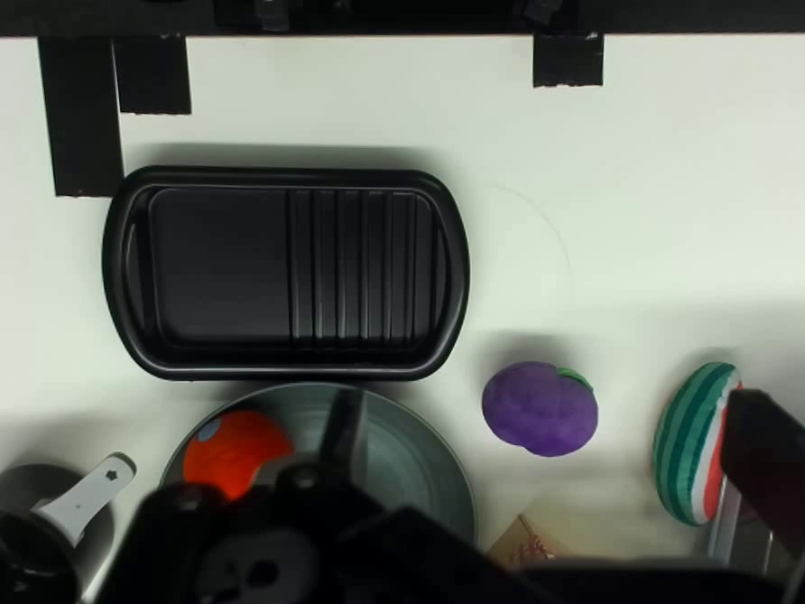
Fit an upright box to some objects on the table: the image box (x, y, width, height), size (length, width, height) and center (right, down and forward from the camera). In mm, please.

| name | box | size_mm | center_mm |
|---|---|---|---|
| purple plush toy | [482, 362, 116, 95] | [76, 61, 62] | [99, 73, 493] |
| black rectangular tray | [103, 167, 366, 213] | [252, 150, 26] | [-82, -20, 488] |

